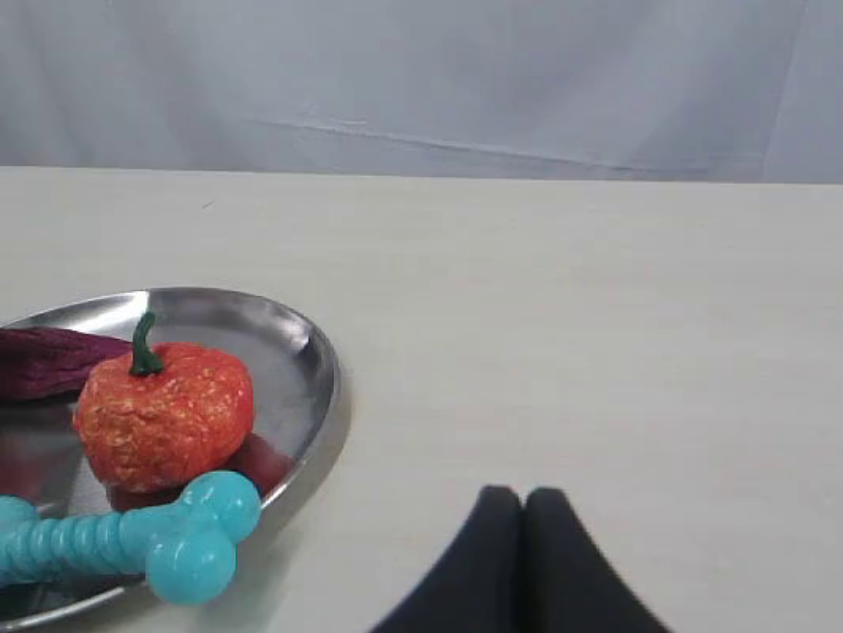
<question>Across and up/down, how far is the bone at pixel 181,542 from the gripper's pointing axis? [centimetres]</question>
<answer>left: 12.1 cm; down: 9.7 cm</answer>
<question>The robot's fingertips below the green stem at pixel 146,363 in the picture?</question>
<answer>yes</answer>
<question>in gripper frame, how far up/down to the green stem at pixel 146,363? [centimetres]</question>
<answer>down: 6.2 cm</answer>
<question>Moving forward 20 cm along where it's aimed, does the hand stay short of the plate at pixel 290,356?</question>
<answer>yes</answer>
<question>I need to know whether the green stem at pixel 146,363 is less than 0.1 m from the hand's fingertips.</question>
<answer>no</answer>
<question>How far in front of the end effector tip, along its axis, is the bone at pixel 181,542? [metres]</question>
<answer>0.151 m</answer>
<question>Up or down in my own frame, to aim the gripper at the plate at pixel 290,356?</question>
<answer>down</answer>
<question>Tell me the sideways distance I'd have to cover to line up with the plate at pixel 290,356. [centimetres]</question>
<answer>left: 12.4 cm</answer>
